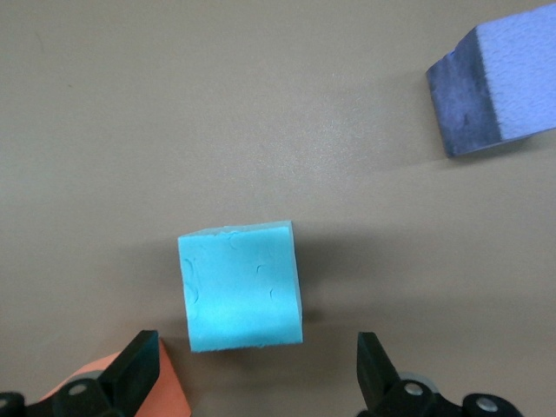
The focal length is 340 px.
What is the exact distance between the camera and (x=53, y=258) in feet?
0.764

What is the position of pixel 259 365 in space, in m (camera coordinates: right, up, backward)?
(-0.015, -0.106, -0.231)

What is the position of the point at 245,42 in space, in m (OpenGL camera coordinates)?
(-0.024, 0.114, -0.223)

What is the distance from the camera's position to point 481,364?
0.228 metres

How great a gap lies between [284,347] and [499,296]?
150 mm

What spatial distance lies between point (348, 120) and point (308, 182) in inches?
1.92

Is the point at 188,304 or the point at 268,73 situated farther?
the point at 268,73

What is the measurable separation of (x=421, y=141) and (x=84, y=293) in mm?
253

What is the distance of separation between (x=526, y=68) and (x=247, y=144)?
0.516 ft

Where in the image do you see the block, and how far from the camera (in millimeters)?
(241,287), 166 millimeters

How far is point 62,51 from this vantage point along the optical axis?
227mm

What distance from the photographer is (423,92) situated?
222 millimetres

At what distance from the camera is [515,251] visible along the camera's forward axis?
0.736 ft

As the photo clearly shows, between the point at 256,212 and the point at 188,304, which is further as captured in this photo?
the point at 256,212

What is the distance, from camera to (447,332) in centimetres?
22.8

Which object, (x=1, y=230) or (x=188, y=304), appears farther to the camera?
(x=1, y=230)

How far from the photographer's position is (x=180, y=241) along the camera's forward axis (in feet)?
0.544

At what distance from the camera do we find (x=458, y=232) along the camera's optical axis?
0.738ft
